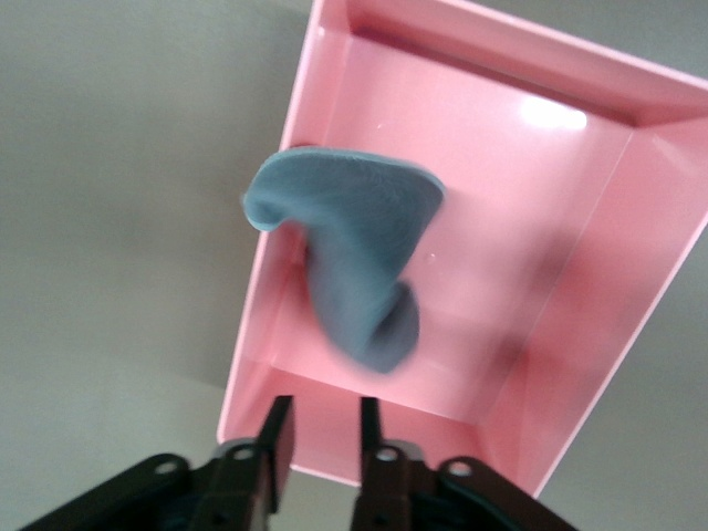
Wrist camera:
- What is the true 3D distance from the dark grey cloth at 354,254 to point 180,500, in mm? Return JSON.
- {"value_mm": 213}
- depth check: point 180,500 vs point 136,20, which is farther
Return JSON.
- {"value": "point 136,20"}
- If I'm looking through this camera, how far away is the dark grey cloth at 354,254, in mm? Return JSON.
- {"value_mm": 303}
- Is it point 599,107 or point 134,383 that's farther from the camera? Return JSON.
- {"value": "point 134,383"}
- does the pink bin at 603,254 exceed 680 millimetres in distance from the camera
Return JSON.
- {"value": false}
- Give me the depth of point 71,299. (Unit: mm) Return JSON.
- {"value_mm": 394}
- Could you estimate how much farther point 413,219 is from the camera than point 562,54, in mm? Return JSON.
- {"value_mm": 75}
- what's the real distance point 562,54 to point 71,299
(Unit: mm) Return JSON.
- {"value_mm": 436}
